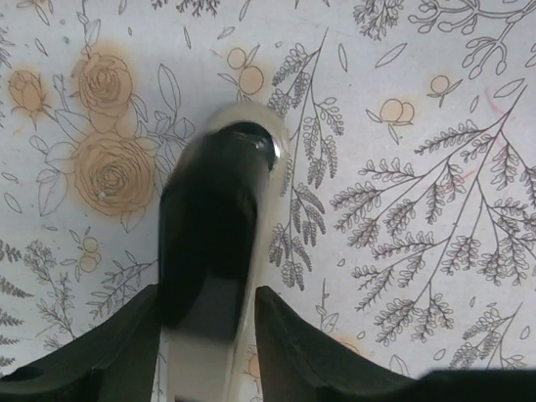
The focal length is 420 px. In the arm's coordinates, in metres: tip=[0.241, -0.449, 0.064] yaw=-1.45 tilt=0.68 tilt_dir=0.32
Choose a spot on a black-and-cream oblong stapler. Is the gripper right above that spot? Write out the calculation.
Black-and-cream oblong stapler: at (209, 224)
Spot straight below the gripper: (209, 291)
Error right in the picture ≈ 0.005 m
Error up in the picture ≈ 0.029 m
Picture right, in the arm's axes = (cos(yaw), sin(yaw)) = (cos(-1.45), sin(-1.45)) = (0.121, -0.993)
Picture up, in the arm's axes = (-sin(yaw), cos(yaw)) = (0.993, 0.121)
Move = error right × picture right + error up × picture up = 0.005 × (0.121, -0.993) + 0.029 × (0.993, 0.121) = (0.029, -0.001) m
Target = tip + move = (0.241, -0.449) + (0.029, -0.001) = (0.270, -0.450) m
Length of the move = √(0.029² + (-0.001)²) = 0.029 m
Lined up (within 0.02 m)? 0.029 ≥ 0.02, so no
